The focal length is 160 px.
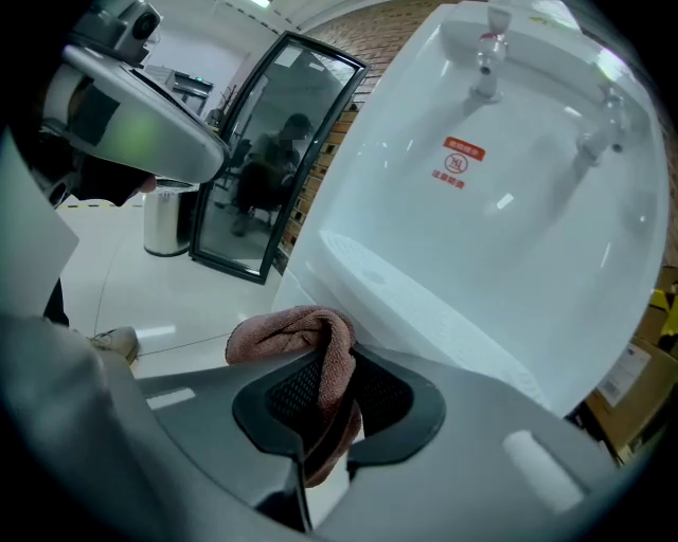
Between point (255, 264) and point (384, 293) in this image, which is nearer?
point (384, 293)

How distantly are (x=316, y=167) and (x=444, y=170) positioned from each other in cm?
74.2

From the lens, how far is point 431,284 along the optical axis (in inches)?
4.46

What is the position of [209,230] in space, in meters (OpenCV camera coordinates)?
(-0.552, -0.147, 0.550)

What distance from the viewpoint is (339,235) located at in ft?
0.474

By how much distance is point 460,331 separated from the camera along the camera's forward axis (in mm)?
83

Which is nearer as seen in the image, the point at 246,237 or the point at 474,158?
the point at 474,158

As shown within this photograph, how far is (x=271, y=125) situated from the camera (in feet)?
1.432

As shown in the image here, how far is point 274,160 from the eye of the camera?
0.495 metres

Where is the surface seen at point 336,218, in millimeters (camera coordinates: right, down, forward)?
(-4, -41, 137)

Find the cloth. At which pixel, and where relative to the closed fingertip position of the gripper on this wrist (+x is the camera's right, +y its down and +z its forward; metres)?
(301, 330), offset (-0.022, -0.006, 0.003)

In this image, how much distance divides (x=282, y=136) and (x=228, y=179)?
0.257m

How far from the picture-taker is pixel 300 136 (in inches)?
18.62

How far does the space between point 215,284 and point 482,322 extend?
768 millimetres

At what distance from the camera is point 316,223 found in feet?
0.461

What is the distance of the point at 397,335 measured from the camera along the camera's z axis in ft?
0.225

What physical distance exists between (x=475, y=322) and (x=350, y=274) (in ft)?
0.332
